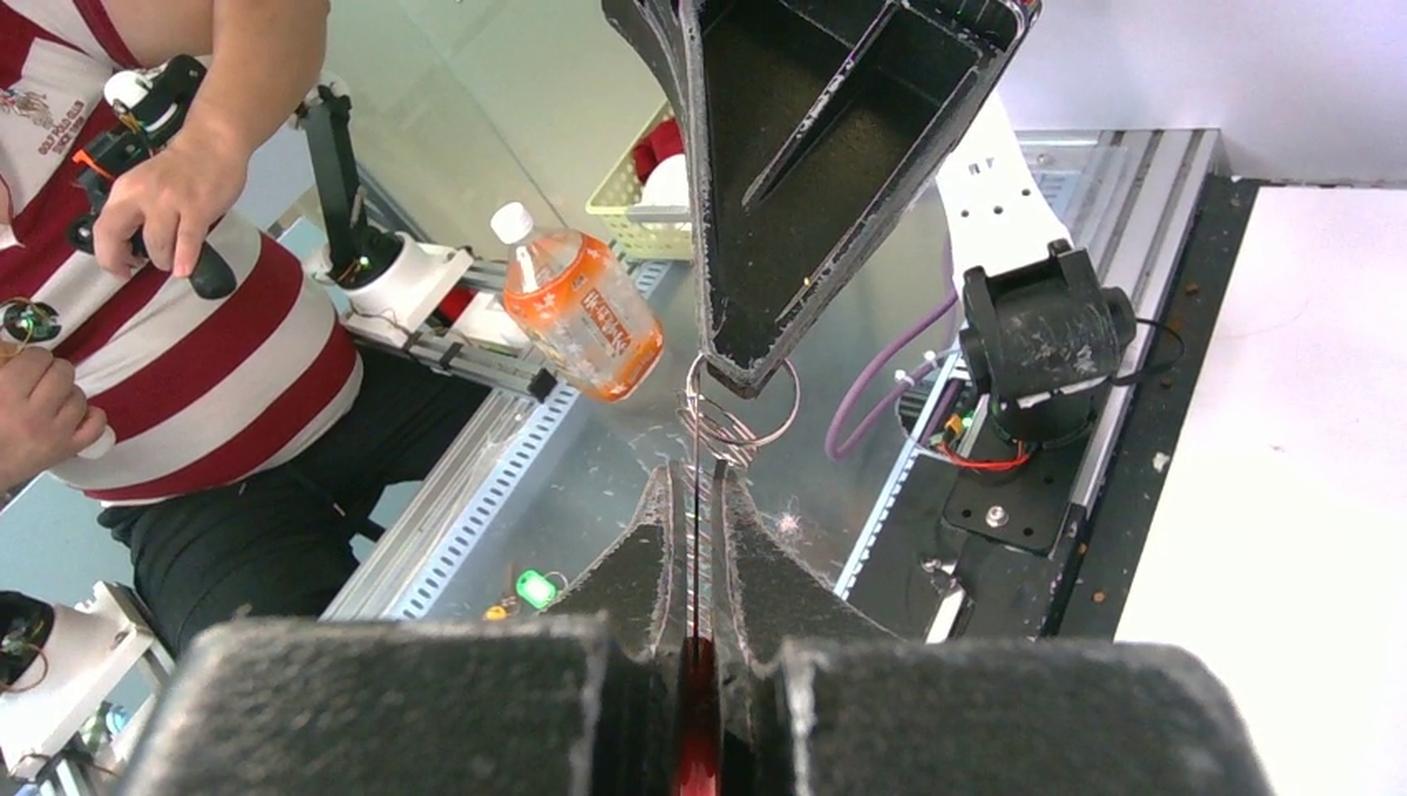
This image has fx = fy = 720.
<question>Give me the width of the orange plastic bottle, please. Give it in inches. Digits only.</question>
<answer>3.9</answer>
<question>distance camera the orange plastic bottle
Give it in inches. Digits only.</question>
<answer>23.6</answer>
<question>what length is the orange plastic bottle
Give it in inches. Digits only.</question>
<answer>7.7</answer>
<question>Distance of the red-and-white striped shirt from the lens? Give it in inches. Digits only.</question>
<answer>31.0</answer>
